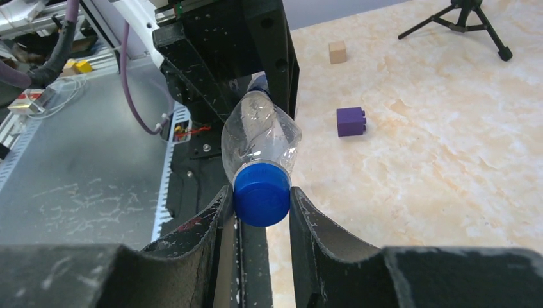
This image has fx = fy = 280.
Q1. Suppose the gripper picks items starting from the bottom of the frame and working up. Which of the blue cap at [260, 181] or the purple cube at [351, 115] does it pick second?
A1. the purple cube

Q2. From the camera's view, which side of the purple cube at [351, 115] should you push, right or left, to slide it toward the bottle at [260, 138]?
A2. right

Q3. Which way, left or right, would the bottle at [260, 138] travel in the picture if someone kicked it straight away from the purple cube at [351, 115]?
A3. left

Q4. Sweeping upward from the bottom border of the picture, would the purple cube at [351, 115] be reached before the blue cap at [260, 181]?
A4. no

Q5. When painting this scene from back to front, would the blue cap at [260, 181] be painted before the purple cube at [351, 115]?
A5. no

